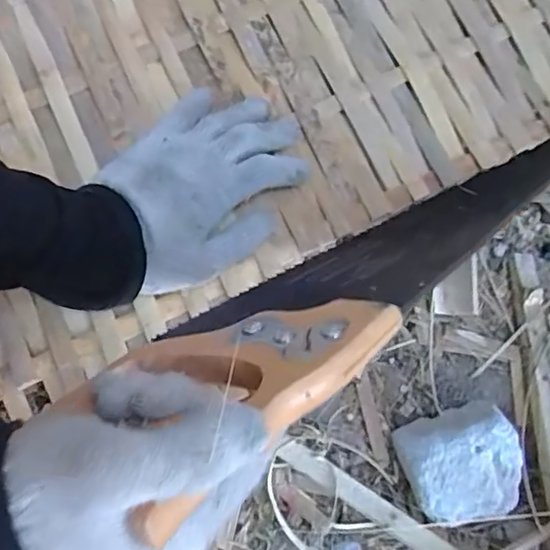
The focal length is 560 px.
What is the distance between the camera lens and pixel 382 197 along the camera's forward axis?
43.6 centimetres

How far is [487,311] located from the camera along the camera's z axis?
514mm

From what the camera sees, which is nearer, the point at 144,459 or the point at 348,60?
the point at 144,459

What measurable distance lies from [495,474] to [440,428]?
5.4 cm

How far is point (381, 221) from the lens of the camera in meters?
0.439

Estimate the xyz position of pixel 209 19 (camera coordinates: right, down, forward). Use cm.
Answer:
(-5.3, -20.7, 45.7)

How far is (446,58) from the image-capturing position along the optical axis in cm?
46.8

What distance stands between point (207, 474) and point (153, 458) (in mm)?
22

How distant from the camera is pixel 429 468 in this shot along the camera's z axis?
436mm

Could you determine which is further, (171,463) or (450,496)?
(450,496)

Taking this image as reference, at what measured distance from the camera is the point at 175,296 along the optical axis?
0.410 m

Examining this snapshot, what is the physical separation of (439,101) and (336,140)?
0.093m

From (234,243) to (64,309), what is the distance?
0.431ft

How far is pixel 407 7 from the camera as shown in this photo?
47.3cm

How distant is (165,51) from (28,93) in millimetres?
112

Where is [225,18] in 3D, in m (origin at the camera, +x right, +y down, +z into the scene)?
(-0.041, -0.209, 0.461)

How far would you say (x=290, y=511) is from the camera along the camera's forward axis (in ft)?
1.502

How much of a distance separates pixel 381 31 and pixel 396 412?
32.2 centimetres

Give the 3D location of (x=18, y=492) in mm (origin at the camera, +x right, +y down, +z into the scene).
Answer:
(-95, 81, 208)

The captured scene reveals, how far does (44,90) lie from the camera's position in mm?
439

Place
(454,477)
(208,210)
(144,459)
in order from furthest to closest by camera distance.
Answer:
(454,477) → (208,210) → (144,459)

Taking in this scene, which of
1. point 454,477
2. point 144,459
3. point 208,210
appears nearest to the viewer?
point 144,459
